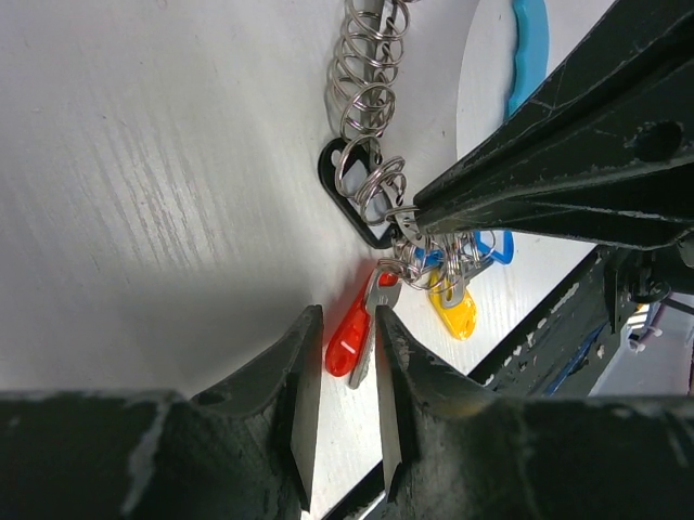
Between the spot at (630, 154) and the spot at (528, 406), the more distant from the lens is the spot at (630, 154).
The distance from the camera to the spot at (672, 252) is 374 mm.
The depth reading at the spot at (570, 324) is 318 mm.
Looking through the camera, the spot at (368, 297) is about 157 mm away.
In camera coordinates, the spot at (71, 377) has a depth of 103 mm.
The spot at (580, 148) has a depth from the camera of 99 mm.
